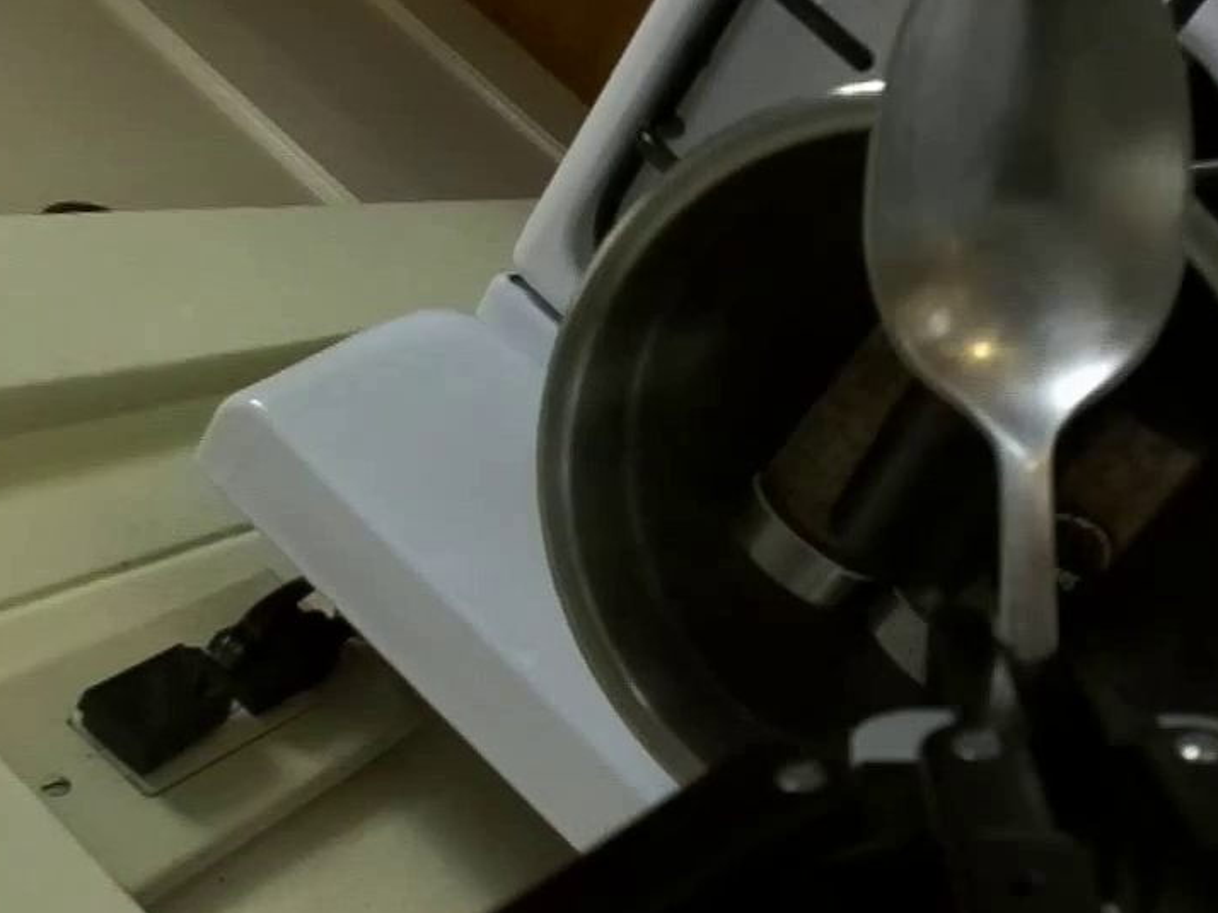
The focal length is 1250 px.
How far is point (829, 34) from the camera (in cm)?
33.9
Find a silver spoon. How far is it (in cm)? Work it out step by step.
Location: (1026, 190)
Endpoints: (874, 294), (1170, 305)
Size in pixels = √((1170 - 874)² + (305 - 294)²) = 296 px
Actual size ≈ 3.9 cm
Distance = focal length × actual size / size in pixels = 1250 × 3.9 / 296 = 16.5 cm
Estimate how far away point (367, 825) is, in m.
0.39
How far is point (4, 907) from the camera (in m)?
0.29
